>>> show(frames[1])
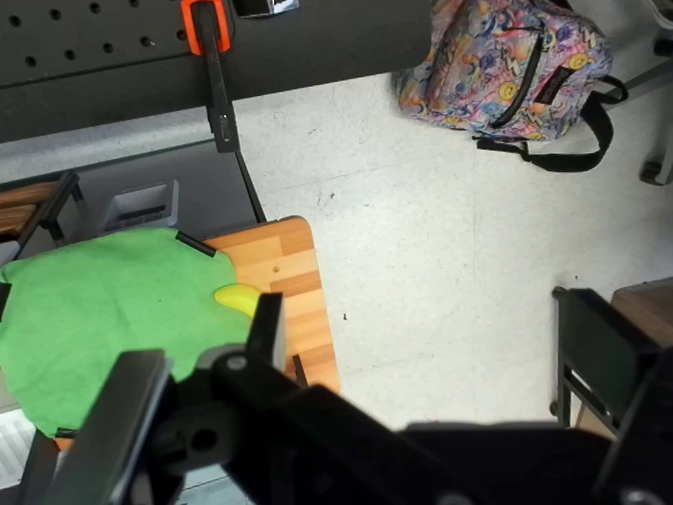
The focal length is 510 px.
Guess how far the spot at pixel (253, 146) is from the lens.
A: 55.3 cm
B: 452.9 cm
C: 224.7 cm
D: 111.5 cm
D
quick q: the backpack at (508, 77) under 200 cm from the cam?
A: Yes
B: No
A
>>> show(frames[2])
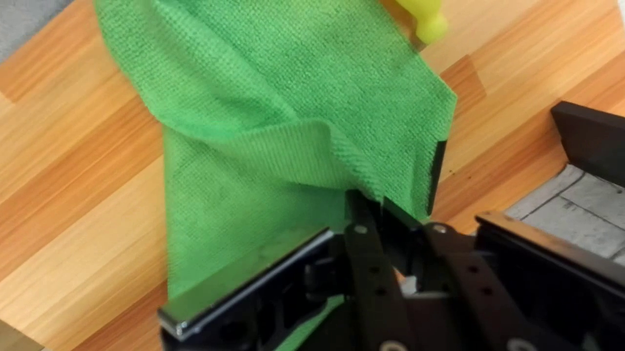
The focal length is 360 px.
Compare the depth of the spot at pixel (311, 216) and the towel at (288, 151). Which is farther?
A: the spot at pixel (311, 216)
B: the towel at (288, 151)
A
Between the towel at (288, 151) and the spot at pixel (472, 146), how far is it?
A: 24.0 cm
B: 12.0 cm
B
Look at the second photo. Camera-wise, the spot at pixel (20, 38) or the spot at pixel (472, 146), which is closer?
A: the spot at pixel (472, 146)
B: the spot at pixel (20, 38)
B
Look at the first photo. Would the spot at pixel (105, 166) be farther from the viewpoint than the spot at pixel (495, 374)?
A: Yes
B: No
B
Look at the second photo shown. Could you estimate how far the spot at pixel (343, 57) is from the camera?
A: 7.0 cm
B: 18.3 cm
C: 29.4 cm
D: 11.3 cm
B
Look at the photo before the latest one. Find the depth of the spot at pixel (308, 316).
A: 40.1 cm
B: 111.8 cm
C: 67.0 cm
C
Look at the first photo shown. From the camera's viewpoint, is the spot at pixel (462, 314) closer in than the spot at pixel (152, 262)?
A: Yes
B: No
B
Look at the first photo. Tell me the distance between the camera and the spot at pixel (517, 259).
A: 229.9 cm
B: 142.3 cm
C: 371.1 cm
B
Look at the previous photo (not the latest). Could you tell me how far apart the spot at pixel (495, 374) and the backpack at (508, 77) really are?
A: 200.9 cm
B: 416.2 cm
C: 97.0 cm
C
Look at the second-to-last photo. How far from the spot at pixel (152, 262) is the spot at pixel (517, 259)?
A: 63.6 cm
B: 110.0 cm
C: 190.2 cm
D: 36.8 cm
B
